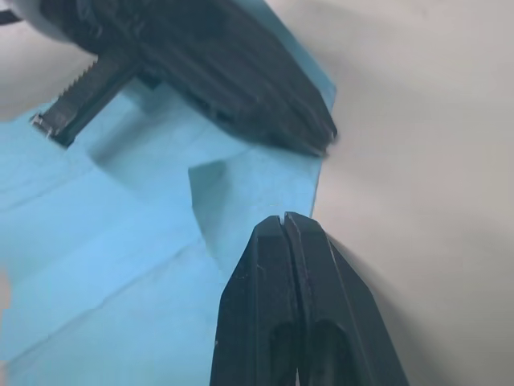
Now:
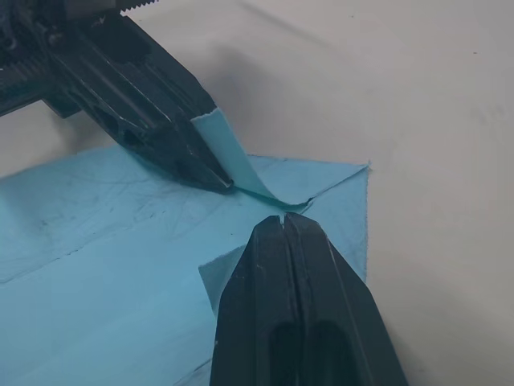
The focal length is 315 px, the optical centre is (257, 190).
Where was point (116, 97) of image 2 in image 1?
moved
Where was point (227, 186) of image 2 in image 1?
moved
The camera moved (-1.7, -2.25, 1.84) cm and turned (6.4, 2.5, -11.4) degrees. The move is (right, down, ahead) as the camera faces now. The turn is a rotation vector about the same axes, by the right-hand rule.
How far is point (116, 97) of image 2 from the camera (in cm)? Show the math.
In image 1: it moved, so can't triangulate
Depth by eye ≈ 9.4 cm
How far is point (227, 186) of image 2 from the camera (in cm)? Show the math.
In image 1: it moved, so can't triangulate
Depth by eye ≈ 10.8 cm
